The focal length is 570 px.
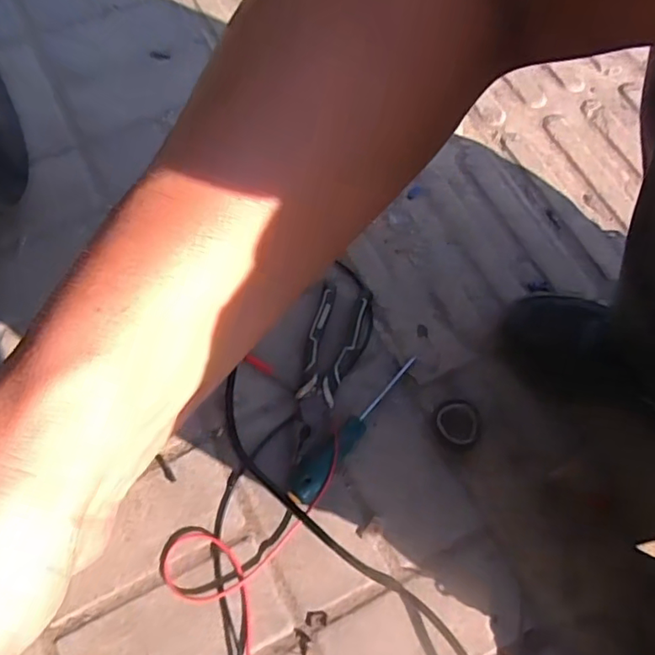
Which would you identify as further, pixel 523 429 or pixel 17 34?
pixel 17 34

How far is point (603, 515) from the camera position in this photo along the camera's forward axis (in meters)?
0.536

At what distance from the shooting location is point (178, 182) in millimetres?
161

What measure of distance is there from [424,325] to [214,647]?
1.214 feet

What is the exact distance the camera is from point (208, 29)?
757 millimetres

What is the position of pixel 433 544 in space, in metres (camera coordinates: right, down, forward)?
(0.099, 0.204, 0.525)

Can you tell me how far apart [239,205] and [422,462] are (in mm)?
441

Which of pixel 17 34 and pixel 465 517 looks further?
pixel 17 34

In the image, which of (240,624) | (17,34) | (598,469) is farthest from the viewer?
(17,34)

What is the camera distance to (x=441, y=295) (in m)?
0.628

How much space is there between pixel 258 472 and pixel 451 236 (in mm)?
343

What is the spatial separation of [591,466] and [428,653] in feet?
0.764

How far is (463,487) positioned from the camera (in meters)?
0.547

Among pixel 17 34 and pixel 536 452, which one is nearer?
pixel 536 452

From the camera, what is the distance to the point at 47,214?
63.9 centimetres

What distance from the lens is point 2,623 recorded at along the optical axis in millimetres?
126

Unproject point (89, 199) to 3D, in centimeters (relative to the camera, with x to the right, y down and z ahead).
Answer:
(-27.0, -14.6, 65.3)

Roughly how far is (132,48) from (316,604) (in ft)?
2.288

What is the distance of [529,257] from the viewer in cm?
65.3

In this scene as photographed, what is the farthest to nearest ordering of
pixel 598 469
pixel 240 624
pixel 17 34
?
pixel 17 34 → pixel 598 469 → pixel 240 624

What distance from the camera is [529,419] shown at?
1.839 feet

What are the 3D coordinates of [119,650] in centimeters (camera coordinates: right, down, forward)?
(-18.2, 28.1, 48.6)

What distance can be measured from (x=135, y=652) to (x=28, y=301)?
36.3 centimetres
